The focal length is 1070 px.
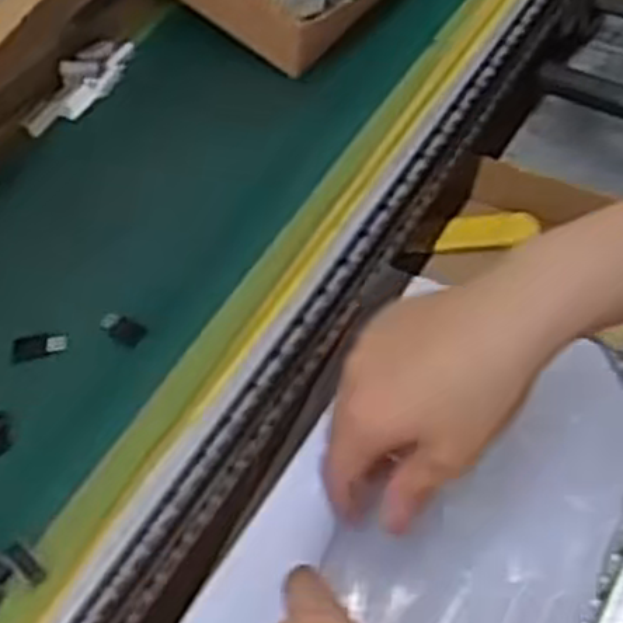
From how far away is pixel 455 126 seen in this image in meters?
0.552

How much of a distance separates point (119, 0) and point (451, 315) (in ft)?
0.915

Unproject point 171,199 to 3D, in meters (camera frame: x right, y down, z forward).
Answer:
(-0.069, -0.055, 0.526)

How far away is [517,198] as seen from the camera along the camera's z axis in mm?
620

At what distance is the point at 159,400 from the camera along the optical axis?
1.461ft

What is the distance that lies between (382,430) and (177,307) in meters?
0.108

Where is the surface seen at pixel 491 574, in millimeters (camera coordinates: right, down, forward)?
(85, 122, 514)

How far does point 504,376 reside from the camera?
1.431 ft

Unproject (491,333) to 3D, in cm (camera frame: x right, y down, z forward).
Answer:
(7.3, 0.9, 43.6)

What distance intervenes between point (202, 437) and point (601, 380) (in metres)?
0.225

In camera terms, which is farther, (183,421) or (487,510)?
(487,510)

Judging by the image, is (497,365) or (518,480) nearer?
(497,365)

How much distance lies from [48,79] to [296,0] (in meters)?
0.141

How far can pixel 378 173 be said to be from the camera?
1.711 ft

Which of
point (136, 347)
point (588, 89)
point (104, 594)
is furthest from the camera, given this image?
point (588, 89)

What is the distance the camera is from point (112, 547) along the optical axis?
1.398 ft

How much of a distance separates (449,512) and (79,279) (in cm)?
21.1

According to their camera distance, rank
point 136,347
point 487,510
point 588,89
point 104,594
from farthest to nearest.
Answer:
point 588,89
point 487,510
point 136,347
point 104,594

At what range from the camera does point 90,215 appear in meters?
0.522

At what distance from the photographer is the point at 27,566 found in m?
0.410

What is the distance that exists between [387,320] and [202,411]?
3.41 inches

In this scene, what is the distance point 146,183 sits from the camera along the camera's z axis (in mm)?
533
